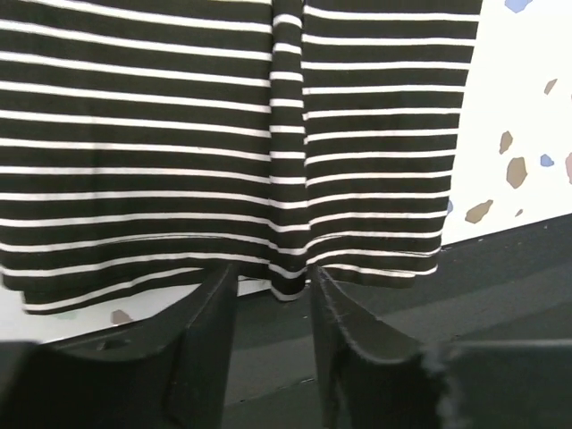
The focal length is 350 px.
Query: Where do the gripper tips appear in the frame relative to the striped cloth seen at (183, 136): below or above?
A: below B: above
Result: A
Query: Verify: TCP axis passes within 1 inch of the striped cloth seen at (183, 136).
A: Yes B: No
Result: B
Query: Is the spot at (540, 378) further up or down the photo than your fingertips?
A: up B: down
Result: B
